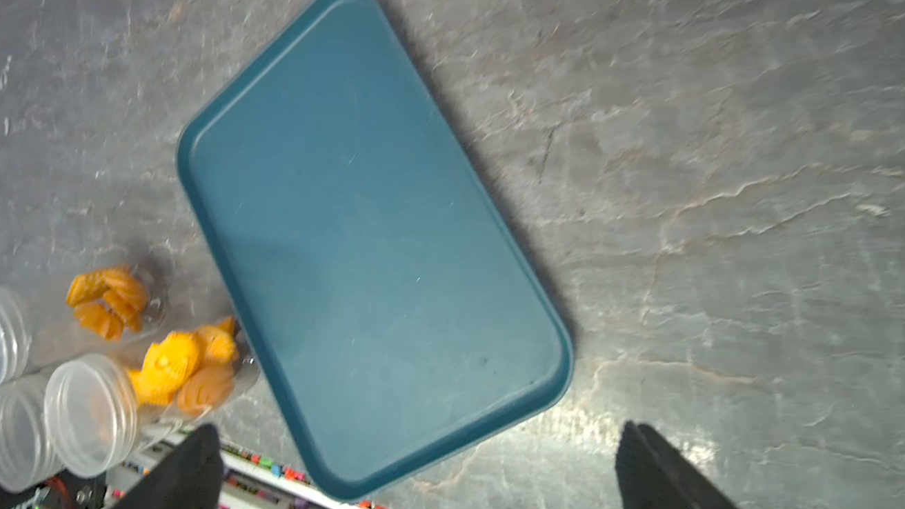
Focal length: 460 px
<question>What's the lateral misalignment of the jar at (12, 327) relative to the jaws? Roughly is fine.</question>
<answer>11 inches to the left</answer>
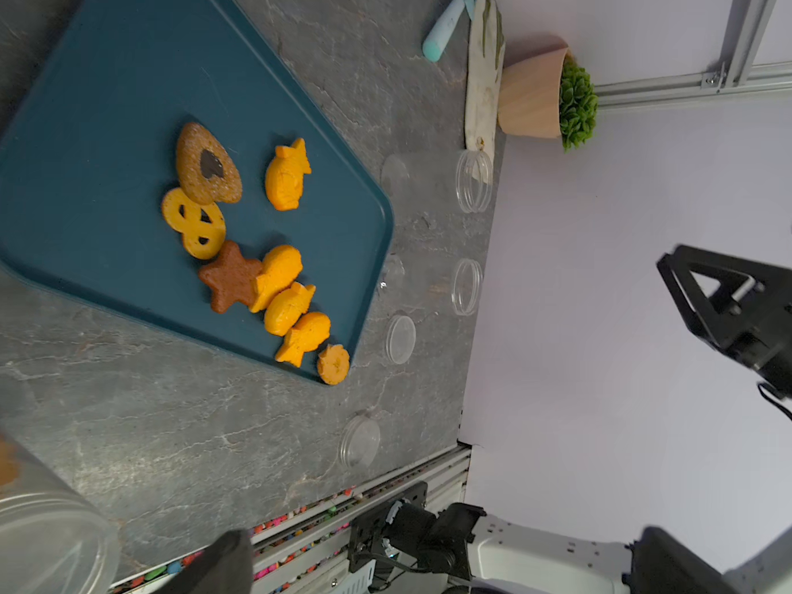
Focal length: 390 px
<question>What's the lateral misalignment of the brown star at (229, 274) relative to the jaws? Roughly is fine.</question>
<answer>6 inches to the left</answer>
